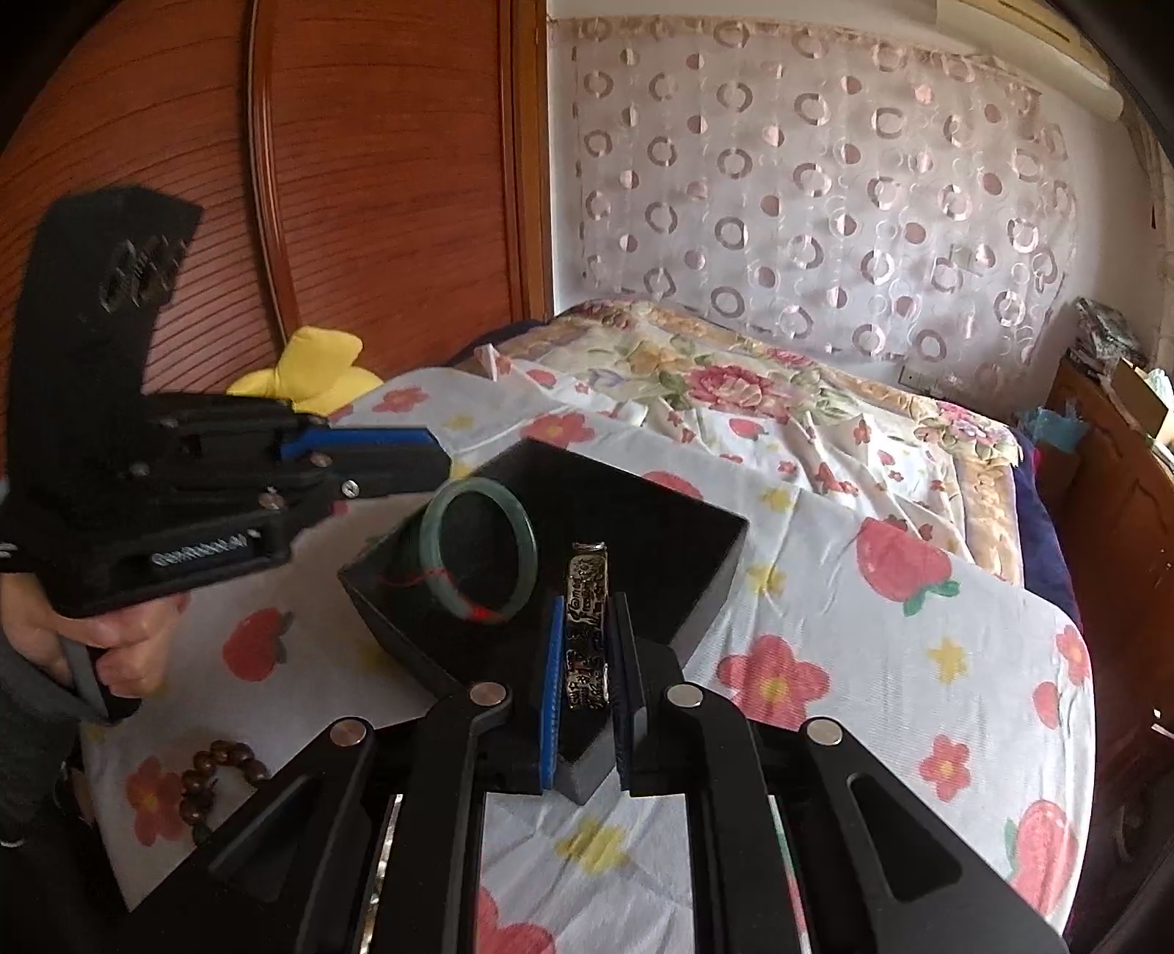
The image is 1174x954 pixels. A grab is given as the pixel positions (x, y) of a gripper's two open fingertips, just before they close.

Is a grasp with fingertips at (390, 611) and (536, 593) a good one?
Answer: No

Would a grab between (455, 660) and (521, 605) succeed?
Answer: No

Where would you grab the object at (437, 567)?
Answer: [[408, 602], [472, 565]]

